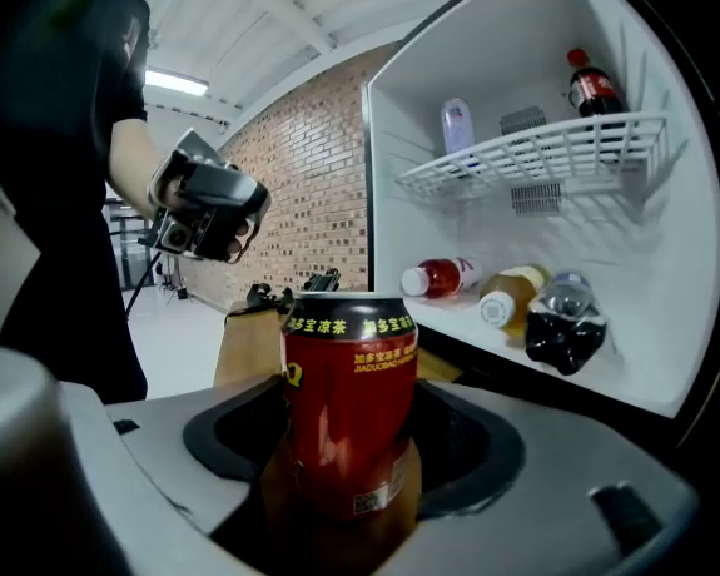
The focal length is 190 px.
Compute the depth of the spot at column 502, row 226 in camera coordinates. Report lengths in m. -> 0.30 metres.
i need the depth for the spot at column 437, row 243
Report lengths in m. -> 0.37 metres.
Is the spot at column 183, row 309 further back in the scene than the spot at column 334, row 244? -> Yes.
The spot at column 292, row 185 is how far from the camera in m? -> 1.41 metres.
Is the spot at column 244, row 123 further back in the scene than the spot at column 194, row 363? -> Yes.
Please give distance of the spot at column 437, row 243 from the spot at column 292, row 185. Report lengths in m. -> 1.48 metres.
